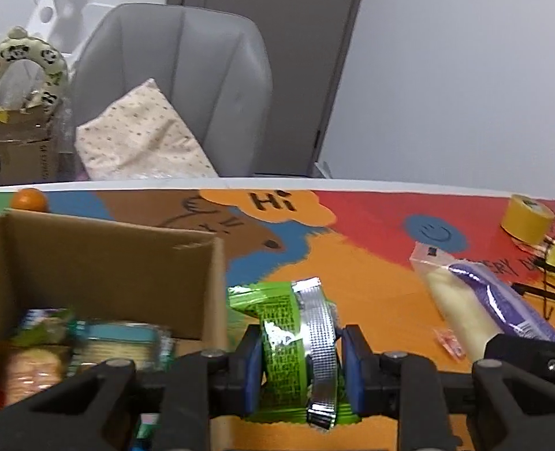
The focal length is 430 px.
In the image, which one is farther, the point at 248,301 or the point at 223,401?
the point at 248,301

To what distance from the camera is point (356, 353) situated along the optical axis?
12.3 centimetres

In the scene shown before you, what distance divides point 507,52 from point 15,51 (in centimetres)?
159.3

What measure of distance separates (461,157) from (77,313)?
1.261 m

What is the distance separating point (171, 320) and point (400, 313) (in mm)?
221

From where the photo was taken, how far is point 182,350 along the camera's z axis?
30.2cm

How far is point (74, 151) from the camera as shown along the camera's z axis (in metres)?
0.902

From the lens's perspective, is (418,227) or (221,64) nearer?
(418,227)

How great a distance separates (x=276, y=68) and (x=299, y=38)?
0.179 m

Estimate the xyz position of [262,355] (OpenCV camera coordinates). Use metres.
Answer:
(-0.005, 0.043, 0.138)

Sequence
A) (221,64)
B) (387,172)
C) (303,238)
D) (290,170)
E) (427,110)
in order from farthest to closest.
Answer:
(290,170), (387,172), (427,110), (221,64), (303,238)

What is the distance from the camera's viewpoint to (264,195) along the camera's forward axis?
55.0cm

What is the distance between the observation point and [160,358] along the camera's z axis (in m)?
0.277

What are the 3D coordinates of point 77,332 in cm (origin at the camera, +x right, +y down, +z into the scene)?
(-14.4, 7.6, 27.9)

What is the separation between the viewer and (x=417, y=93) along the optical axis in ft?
4.870

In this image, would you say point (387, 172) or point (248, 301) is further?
point (387, 172)

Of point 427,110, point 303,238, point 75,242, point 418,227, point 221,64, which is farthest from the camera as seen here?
point 427,110

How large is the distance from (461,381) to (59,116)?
174.6cm

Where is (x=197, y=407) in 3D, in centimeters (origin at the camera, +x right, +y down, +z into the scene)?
(-1.6, 3.5, 7.8)

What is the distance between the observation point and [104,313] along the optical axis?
29.5cm

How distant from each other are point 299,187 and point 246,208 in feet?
0.354

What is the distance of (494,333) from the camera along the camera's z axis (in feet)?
0.573

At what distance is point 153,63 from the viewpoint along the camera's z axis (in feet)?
3.173
